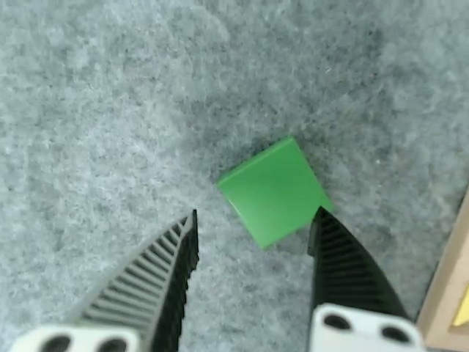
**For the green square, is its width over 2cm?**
Yes.

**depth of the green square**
13.4cm.

